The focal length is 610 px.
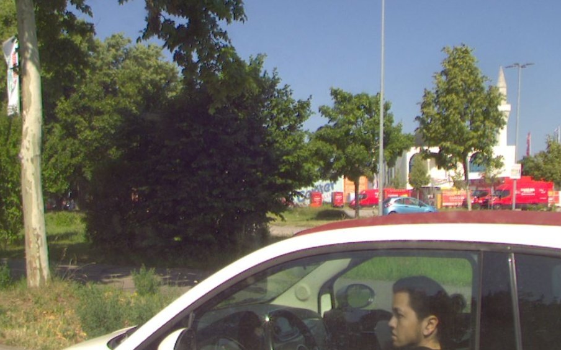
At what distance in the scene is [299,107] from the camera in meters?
16.9

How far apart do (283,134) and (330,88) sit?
2224cm

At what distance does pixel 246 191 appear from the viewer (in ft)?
51.2

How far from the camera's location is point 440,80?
21452 mm

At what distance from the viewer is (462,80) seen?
817 inches

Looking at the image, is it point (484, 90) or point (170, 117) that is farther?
point (484, 90)

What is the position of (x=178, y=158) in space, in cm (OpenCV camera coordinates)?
(-251, -40, 1481)

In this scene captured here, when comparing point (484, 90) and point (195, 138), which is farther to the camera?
point (484, 90)

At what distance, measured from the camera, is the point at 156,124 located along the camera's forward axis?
16.1 meters

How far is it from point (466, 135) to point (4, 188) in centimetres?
1584

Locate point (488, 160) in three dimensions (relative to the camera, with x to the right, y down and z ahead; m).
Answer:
(6.74, -0.44, 20.94)

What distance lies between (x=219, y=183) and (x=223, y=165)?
0.51 m

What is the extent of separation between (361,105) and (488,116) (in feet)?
55.1

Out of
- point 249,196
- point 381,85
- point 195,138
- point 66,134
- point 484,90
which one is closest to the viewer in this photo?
point 195,138

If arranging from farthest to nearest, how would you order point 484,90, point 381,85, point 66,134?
point 381,85
point 66,134
point 484,90

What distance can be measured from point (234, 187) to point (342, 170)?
74.1 ft

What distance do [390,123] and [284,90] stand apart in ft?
67.8

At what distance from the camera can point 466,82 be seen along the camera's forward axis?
20961 millimetres

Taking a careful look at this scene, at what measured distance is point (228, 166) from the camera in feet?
55.2

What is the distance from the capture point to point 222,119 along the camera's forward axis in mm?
14492

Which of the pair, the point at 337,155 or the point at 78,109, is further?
the point at 337,155

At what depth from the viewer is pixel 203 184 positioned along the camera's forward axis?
14864 millimetres

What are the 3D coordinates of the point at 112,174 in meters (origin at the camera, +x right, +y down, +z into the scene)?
(-4.83, -0.03, 17.13)
